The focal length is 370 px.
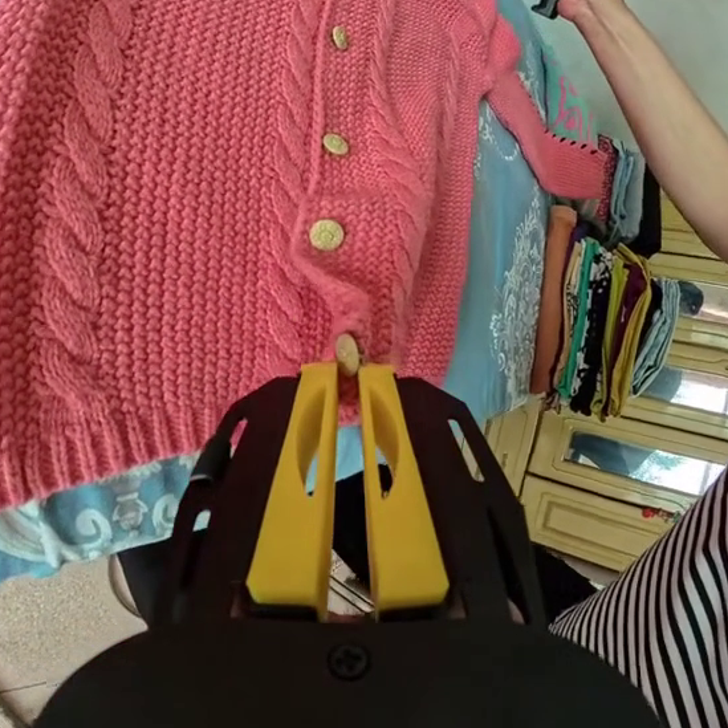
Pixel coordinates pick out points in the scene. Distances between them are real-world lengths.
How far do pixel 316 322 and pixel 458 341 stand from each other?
29.6 centimetres

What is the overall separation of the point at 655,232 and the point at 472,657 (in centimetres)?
160.0

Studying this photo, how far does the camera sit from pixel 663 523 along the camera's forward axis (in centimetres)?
151.2

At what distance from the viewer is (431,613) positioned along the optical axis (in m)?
0.060

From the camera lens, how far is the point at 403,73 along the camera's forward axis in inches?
13.14

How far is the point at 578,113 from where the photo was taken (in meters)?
0.757

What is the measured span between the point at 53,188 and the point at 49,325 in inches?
2.60

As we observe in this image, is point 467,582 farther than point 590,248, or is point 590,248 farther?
point 590,248

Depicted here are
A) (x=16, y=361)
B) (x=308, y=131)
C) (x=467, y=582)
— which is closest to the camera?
(x=467, y=582)

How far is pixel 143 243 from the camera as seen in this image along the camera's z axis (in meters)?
0.175

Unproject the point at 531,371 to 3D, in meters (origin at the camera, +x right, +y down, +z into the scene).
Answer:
(0.422, 0.017, 0.891)

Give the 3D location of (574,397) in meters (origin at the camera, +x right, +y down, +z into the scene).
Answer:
(0.527, 0.078, 0.847)

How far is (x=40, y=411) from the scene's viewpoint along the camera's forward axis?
137 millimetres

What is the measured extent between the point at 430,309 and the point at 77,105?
1.181 ft

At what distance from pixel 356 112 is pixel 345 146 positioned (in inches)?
1.80

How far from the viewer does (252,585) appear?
6.0 cm

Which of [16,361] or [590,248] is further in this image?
[590,248]

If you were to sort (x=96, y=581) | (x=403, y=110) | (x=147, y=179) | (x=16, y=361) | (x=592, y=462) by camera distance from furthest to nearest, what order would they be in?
(x=592, y=462) > (x=96, y=581) > (x=403, y=110) > (x=147, y=179) > (x=16, y=361)

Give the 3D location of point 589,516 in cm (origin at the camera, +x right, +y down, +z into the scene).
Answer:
(126.9, 83.3, 176.4)

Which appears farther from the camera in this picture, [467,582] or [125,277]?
[125,277]

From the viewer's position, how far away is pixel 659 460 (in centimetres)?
156.2

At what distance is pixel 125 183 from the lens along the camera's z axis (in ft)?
0.529

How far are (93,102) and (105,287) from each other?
0.327 ft
